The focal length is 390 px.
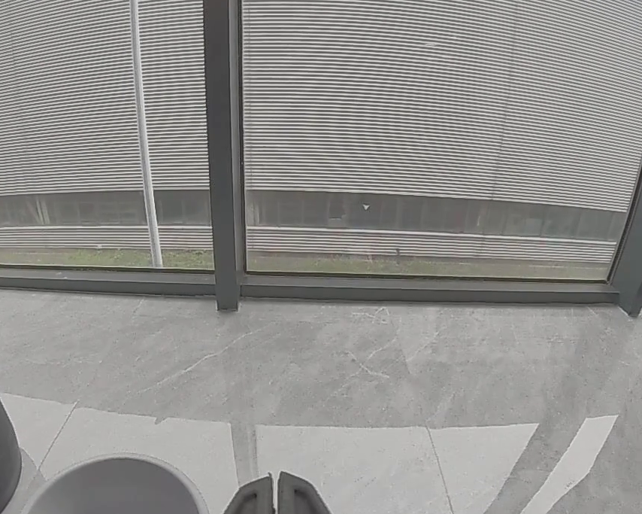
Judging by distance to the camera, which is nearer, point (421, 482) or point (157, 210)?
point (421, 482)

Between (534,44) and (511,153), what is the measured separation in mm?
354

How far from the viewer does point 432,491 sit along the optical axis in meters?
0.635

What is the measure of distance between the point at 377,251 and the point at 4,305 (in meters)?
1.317

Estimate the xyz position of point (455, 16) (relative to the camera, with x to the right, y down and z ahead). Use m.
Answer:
(0.414, -0.707, 1.026)

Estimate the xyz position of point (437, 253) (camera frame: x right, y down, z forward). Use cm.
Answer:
(41.2, -1.2, 134.9)

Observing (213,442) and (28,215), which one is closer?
(213,442)

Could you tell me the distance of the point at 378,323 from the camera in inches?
43.90

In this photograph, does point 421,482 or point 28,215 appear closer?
point 421,482

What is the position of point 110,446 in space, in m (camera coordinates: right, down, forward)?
(-0.418, 0.383, 0.653)

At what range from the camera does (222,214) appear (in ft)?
3.475

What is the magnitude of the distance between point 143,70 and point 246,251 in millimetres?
662

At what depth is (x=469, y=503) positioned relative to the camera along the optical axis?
61.1 centimetres

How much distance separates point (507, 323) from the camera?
45.20 inches

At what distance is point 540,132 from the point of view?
3.871ft

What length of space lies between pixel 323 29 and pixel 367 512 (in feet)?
3.848

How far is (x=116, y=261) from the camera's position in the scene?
4.231 ft

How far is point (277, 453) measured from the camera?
696 mm

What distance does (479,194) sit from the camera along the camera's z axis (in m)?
1.264

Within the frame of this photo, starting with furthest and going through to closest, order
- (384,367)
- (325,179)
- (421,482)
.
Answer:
(325,179), (384,367), (421,482)

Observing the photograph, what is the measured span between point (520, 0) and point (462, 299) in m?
0.963

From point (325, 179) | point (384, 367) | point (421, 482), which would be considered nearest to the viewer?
point (421, 482)

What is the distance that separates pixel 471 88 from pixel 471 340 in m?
0.751
